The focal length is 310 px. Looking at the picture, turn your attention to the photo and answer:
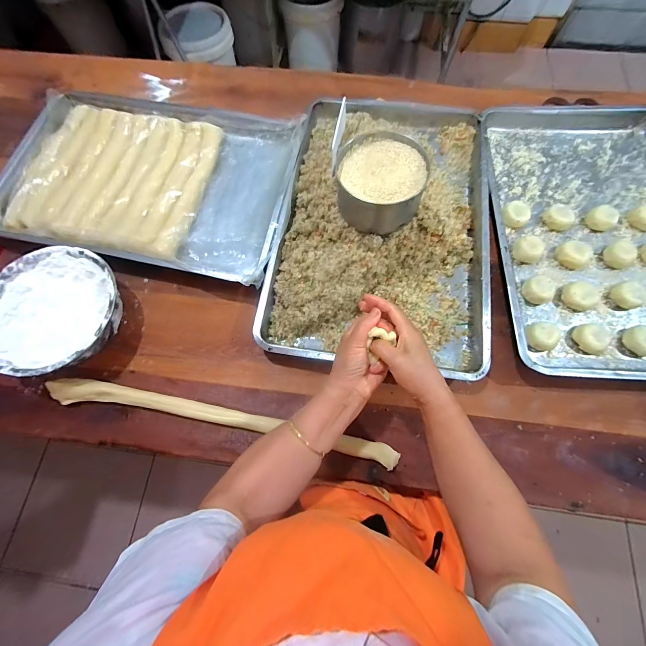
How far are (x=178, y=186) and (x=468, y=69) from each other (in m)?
2.148

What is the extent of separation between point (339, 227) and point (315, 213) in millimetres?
81

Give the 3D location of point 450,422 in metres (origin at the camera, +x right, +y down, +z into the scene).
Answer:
(0.148, 0.116, 0.358)

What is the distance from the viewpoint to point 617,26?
1.649m

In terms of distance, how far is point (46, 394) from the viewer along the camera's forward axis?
1.765ft

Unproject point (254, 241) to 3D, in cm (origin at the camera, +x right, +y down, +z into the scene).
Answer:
(-12.9, -15.4, 58.3)

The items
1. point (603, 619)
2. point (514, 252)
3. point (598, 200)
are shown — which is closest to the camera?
point (514, 252)

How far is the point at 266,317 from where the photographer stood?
54.5 centimetres

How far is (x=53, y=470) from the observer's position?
1055 mm

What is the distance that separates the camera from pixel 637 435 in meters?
0.492

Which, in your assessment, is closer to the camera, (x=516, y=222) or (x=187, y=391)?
(x=187, y=391)

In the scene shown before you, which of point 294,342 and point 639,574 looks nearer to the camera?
point 294,342

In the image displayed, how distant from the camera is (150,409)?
20.59 inches

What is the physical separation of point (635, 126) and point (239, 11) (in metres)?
1.729

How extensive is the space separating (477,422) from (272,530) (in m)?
0.375

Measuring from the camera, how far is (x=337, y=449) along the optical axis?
487 millimetres

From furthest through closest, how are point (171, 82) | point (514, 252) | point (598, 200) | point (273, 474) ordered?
point (171, 82) → point (598, 200) → point (514, 252) → point (273, 474)

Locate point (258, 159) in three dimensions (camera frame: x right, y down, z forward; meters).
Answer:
(-0.141, -0.355, 0.670)

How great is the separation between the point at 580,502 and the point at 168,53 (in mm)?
1949

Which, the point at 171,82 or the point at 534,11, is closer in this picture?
the point at 171,82

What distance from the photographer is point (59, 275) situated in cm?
55.8

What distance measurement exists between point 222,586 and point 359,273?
431 mm

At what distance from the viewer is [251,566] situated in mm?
234
